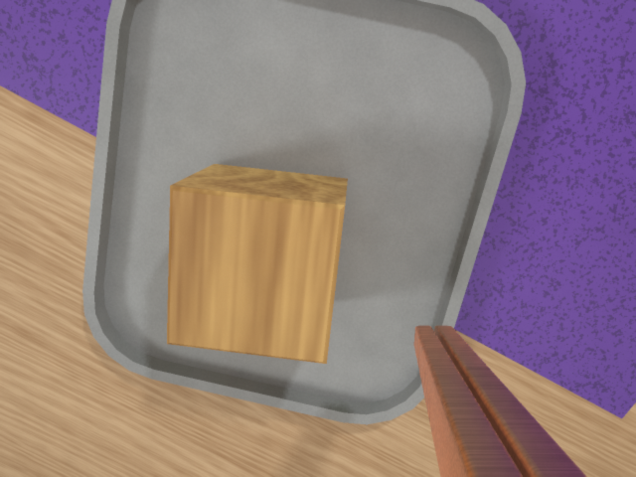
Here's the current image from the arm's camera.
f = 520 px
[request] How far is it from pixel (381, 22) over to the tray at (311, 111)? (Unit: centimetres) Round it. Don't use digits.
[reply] Four centimetres.
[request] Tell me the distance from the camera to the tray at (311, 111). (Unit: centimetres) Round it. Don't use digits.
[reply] Eighteen centimetres.
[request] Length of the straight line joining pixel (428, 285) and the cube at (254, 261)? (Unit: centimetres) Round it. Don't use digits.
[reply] Eight centimetres.
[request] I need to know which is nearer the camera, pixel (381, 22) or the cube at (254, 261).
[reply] The cube at (254, 261).
